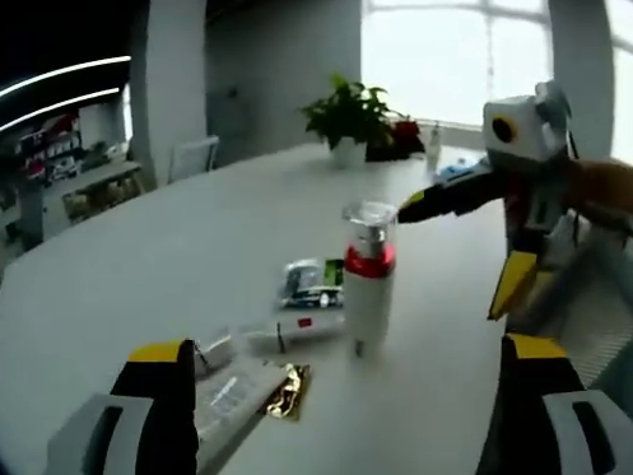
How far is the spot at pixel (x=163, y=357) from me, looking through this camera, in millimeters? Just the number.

81

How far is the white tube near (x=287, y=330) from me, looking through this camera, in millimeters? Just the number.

272

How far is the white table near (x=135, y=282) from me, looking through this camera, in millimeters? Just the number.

399

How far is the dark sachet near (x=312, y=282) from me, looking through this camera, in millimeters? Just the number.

385

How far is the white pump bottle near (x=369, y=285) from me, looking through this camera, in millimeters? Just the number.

202

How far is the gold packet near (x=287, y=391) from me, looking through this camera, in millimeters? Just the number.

229

